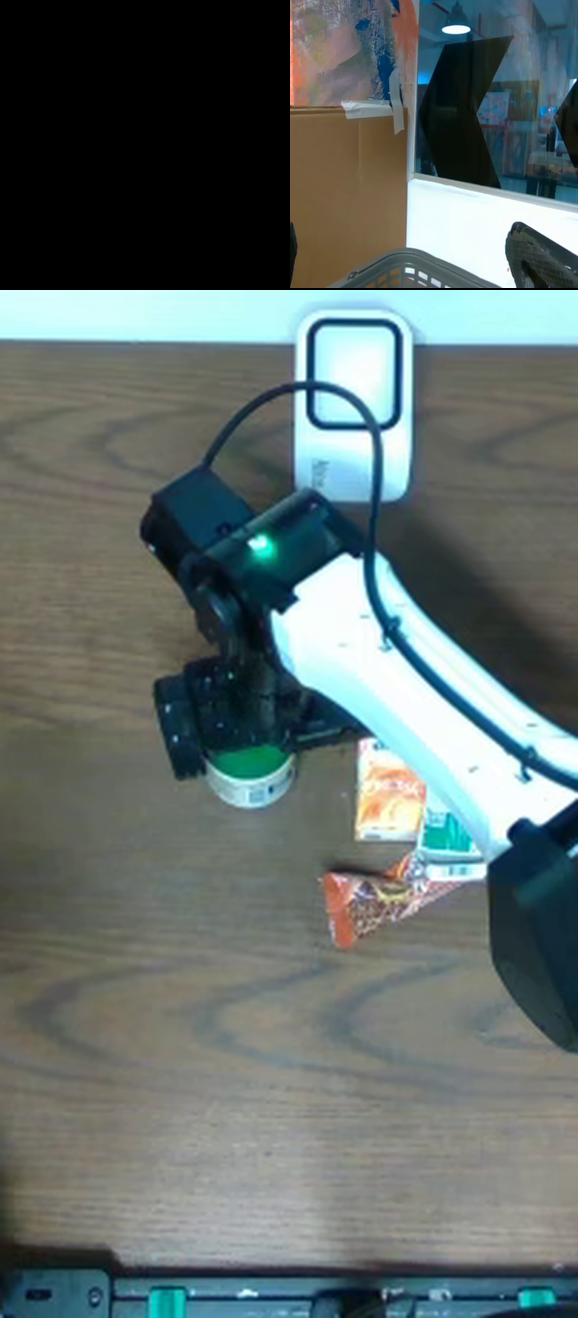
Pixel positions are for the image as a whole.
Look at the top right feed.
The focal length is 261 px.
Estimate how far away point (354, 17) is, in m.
0.65
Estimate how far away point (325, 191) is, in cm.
62.3
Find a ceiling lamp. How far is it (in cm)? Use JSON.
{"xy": [455, 28], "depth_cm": 79.1}
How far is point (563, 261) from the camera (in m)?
0.06
